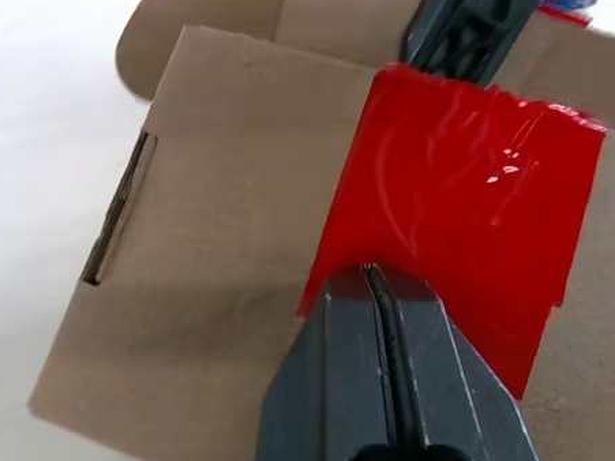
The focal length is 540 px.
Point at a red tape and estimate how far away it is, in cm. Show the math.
Location: (465, 182)
Opposite edges: (338, 185), (571, 262)
Size in pixels = √((571 - 338)² + (262 - 185)²) = 245 px
Real size ≈ 4.6 cm
Distance from the camera = focal length × real size / size in pixels = 540 × 4.6 / 245 = 10.1 cm
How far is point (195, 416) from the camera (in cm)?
9.9
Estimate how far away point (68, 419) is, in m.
0.100
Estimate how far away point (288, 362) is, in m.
0.068
